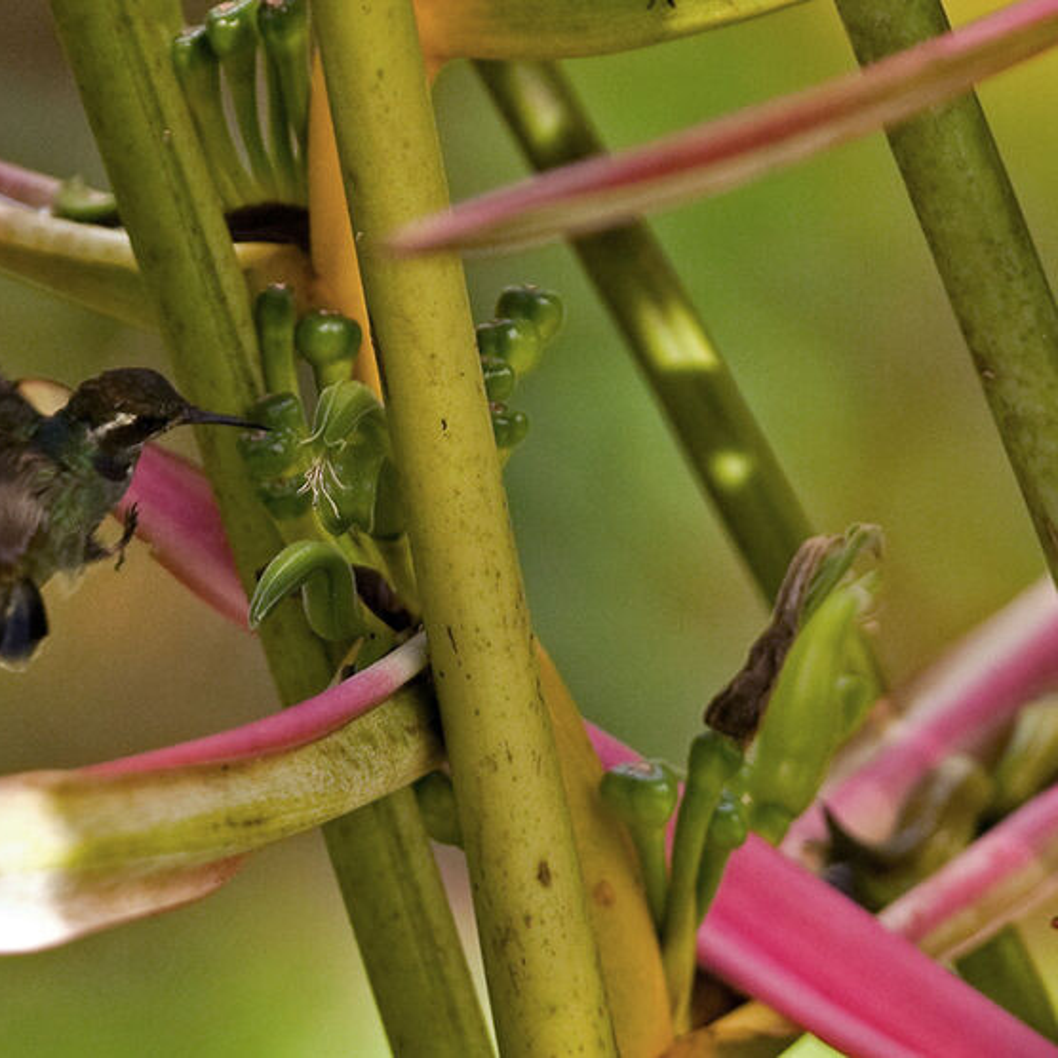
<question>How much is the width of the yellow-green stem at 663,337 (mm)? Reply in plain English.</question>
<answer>The true width of the yellow-green stem at 663,337 is 17 millimeters.</answer>
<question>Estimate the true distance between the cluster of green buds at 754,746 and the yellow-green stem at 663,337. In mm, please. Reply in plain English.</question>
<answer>The cluster of green buds at 754,746 and the yellow-green stem at 663,337 sit about 115 millimeters from each other.</answer>
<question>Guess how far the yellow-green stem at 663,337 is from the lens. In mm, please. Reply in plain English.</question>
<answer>Relative to the camera, the yellow-green stem at 663,337 sits at a depth of 680 millimeters.</answer>
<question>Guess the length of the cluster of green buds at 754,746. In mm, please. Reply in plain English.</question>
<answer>End to end, the cluster of green buds at 754,746 spans about 105 millimeters.</answer>
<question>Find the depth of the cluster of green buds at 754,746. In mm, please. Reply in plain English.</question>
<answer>The depth of the cluster of green buds at 754,746 is 607 millimeters.</answer>
